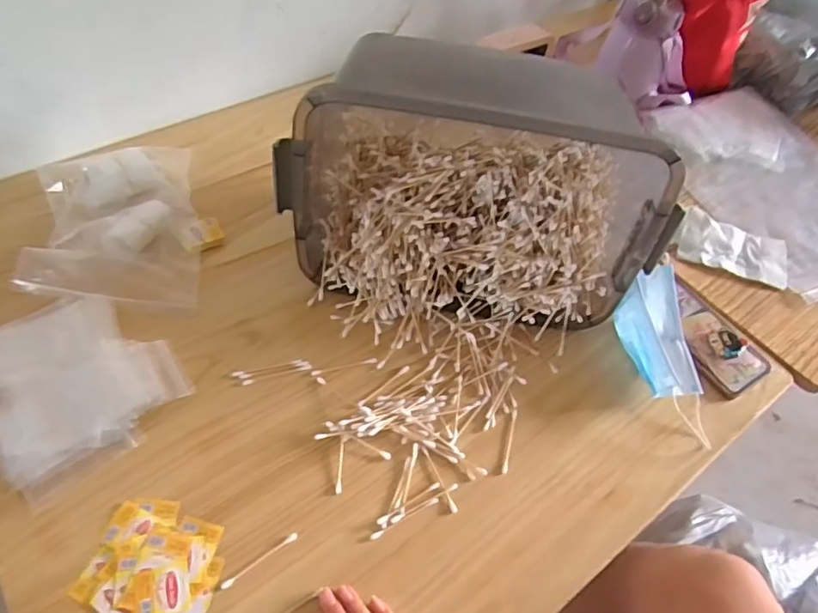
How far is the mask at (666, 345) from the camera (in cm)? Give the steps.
Edge pixels: (660, 264), (706, 449)
Actual size: about 21.4 cm
Apparent size = sqrt((706 - 660)^2 + (449 - 264)^2) = 191 px
Focal length: about 590 px
Distance = focal length * actual size / apparent size = 590 * 21.4 / 191 = 66.1 cm
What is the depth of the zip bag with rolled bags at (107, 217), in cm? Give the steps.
Edge pixels: (18, 258), (200, 258)
Actual size: about 21.5 cm
Apparent size = 200 - 18 = 182 px
Distance = focal length * actual size / apparent size = 590 * 21.5 / 182 = 69.7 cm
